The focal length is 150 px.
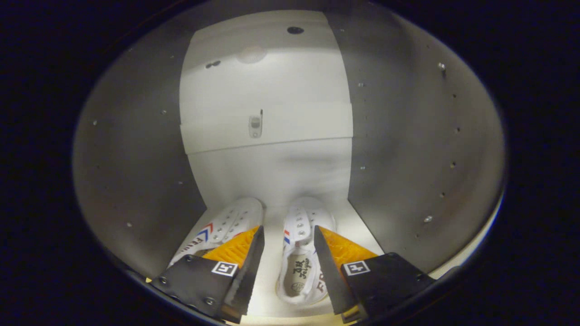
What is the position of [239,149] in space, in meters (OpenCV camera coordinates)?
(-0.104, -0.042, 0.269)

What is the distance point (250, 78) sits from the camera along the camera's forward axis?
21.8 centimetres

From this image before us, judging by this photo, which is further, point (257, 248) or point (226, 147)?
point (226, 147)

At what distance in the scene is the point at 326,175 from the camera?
0.980ft

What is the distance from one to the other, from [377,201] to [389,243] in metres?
0.077

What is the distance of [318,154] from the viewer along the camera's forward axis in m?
0.280

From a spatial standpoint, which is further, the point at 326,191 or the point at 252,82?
the point at 326,191

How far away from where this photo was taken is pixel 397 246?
128 mm

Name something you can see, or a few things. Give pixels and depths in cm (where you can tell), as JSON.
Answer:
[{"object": "shoe cabinet", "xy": [272, 181], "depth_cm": 29.8}, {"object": "white shelf", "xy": [267, 129], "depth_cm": 25.8}, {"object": "cabinet floor", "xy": [267, 299]}]

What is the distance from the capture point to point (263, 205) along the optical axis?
0.321 m

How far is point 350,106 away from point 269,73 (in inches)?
6.68

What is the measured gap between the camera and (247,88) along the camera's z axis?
0.741 ft

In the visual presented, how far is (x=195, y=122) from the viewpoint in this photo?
0.787 feet

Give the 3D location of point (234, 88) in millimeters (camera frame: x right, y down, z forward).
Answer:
(-111, -174, 223)

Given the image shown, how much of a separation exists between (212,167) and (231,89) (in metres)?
0.186

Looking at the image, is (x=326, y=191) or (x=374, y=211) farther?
(x=326, y=191)

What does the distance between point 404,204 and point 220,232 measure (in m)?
0.256

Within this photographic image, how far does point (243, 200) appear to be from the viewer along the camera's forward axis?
0.299 meters
